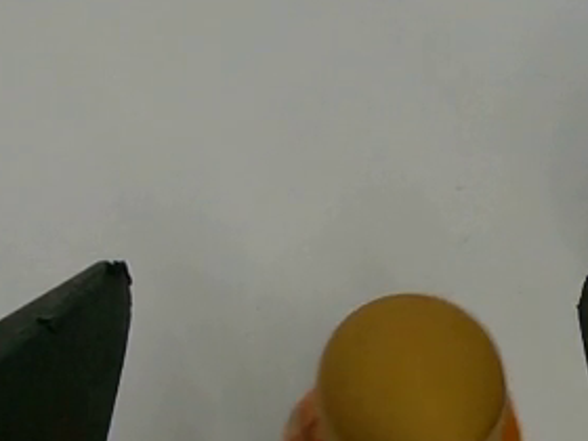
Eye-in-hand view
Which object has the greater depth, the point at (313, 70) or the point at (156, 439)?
The point at (313, 70)
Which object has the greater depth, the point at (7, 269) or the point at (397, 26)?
The point at (397, 26)
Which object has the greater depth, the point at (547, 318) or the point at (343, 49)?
The point at (343, 49)
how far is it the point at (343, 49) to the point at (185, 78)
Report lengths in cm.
7.1 centimeters
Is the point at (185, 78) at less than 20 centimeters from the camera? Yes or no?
No
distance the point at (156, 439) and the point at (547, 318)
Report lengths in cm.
14.1 centimeters
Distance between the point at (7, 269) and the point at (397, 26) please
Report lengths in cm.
19.5 centimeters
